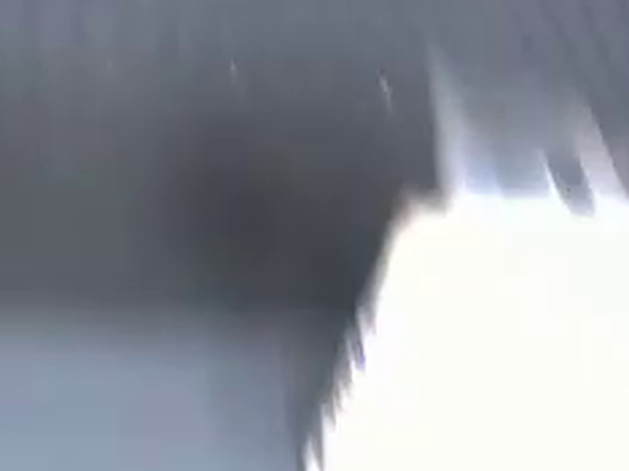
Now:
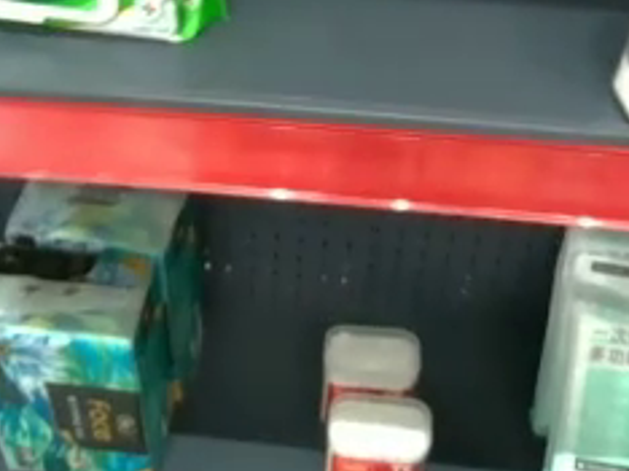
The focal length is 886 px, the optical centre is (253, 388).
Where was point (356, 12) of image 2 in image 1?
[23, 376]
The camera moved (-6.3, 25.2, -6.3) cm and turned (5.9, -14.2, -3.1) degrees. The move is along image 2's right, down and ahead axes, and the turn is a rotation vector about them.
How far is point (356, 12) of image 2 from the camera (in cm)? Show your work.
Match in image 1: (23, 376)
Lens distortion: small
Without the rotation = (23, 376) rotated by (-5.9, 14.2, 3.1) degrees = (246, 461)
Disparity in y = 461 - 12 = 449 px
Pixels from centre = 461 - 388 = 73 px
Depth = (focal length · move down - pixels from centre · move ahead) / disparity = (886 · 25.2 - 73 · (-6.3)) / 449 = (22327.2 - (-459.9)) / 449 = 22787.1 / 449 = 50.8 cm
